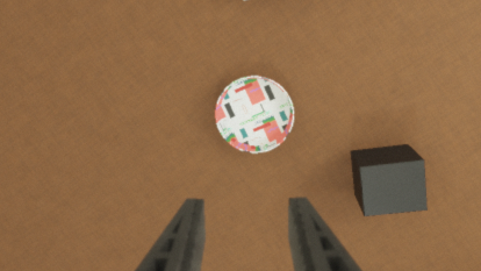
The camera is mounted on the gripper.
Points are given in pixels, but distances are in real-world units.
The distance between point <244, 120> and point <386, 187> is 174 mm.
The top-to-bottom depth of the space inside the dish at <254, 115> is 14 mm.
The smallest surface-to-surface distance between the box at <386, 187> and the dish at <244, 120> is 77 mm.
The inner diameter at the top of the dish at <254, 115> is 87 mm.
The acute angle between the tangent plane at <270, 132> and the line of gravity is 90 deg.
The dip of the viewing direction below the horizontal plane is 74 deg.
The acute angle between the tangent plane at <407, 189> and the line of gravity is 90 deg.
